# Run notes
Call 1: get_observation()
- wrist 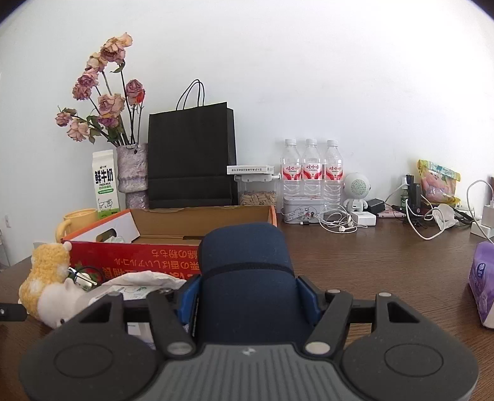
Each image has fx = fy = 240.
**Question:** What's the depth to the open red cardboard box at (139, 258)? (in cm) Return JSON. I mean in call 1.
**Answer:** {"answer_cm": 26.4}

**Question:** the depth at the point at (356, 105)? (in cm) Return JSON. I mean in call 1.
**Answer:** {"answer_cm": 65.3}

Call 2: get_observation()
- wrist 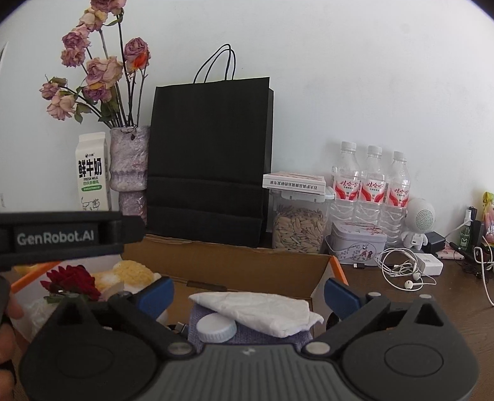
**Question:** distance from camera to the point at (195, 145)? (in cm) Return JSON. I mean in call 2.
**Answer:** {"answer_cm": 44.4}

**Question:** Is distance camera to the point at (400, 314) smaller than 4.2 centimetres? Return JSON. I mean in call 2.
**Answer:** {"answer": false}

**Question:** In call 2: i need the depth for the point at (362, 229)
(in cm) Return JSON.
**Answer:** {"answer_cm": 41.3}

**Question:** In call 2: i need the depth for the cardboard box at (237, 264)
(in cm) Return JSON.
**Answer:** {"answer_cm": 29.5}

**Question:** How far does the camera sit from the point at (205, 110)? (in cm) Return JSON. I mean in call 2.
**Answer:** {"answer_cm": 42.9}

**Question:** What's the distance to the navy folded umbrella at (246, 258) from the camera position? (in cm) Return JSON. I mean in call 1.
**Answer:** {"answer_cm": 11.0}

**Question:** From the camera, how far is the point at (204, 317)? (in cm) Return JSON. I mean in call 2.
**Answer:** {"answer_cm": 17.3}

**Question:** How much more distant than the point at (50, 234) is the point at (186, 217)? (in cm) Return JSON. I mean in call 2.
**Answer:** {"answer_cm": 39.5}

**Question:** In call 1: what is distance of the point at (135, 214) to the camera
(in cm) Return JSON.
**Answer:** {"answer_cm": 49.8}

